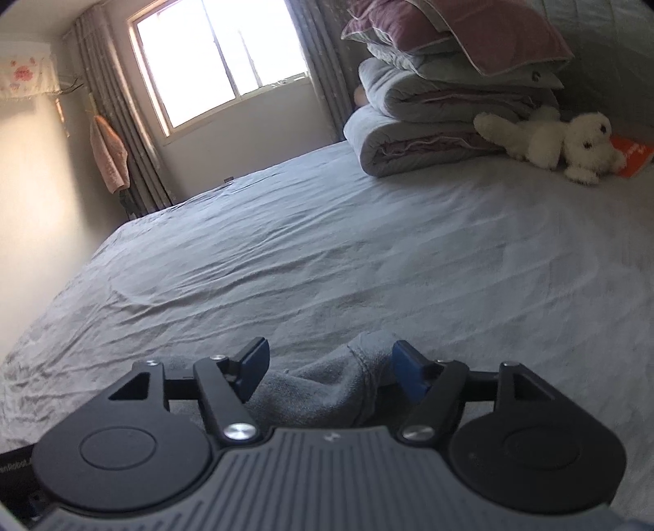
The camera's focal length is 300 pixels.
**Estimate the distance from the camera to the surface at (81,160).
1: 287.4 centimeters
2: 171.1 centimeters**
2

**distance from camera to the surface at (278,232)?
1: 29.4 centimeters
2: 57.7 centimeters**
2

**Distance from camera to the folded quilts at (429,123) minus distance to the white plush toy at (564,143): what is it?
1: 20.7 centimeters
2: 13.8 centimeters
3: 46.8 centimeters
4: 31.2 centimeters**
1

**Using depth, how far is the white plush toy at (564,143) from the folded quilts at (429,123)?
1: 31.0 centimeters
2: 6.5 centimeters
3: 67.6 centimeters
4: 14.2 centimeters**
1

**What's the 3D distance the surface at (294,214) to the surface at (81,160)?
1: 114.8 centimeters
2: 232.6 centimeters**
2

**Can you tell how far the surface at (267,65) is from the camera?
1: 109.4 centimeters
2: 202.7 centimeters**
2

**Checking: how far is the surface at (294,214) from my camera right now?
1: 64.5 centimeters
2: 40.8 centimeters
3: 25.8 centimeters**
1

